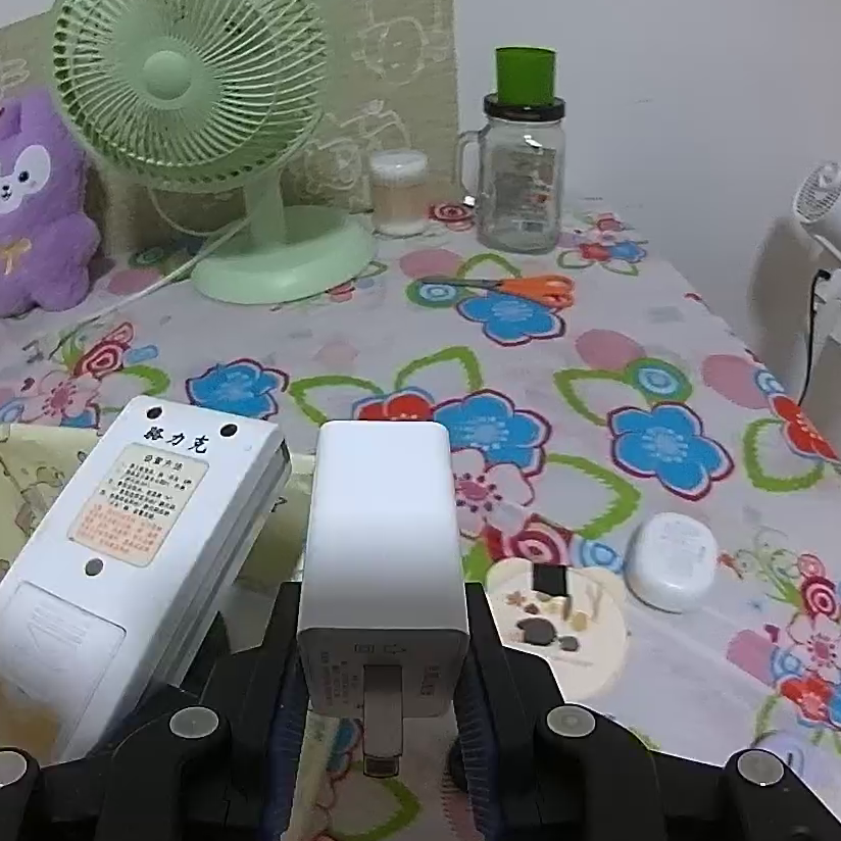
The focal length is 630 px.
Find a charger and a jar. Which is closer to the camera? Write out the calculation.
Charger: at (381, 561), depth: about 9.9 cm
Jar: at (518, 180), depth: about 49.8 cm
Compare the depths: 9.9 < 49.8
Closer: charger
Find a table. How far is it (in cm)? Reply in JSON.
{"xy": [588, 379], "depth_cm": 40.6}
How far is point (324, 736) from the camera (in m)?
0.22
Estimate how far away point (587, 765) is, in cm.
6.8
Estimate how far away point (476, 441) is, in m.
0.37
